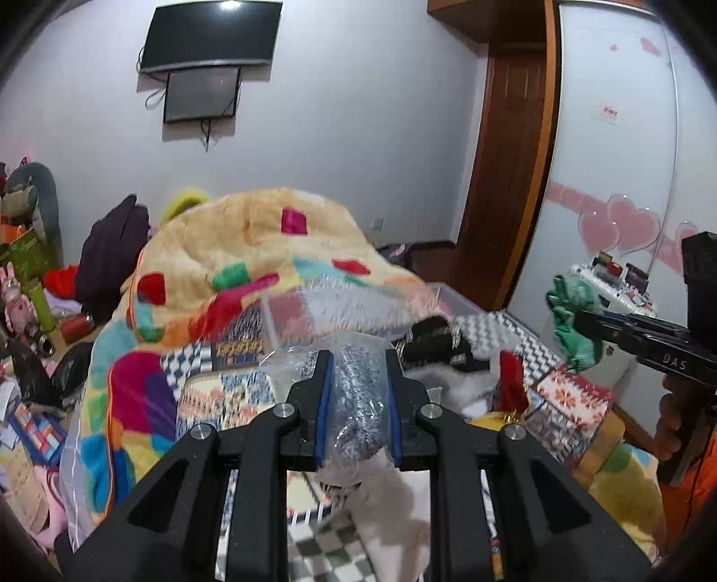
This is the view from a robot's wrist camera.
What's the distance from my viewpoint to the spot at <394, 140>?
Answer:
171.9 cm
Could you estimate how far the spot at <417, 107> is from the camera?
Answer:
164.5 cm
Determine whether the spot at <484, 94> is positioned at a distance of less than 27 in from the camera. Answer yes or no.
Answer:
No
